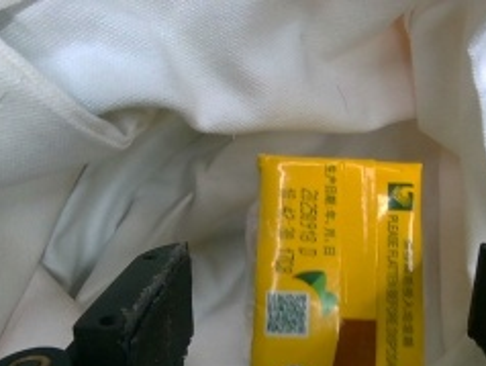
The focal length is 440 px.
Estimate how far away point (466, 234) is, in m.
0.15
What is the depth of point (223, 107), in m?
0.13
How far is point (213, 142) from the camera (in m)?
0.20
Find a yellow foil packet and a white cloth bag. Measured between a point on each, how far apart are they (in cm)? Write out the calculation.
Yellow foil packet: pixel (337, 338), depth ≈ 9.9 cm
White cloth bag: pixel (72, 119), depth ≈ 10.5 cm
Gap across the image ≈ 8.0 cm
Depth gap = 10.5 − 9.9 = 0.6 cm
Distance = √(gap across the image² + depth gap²) = √(8.0² + 0.6²) = 8.0 cm
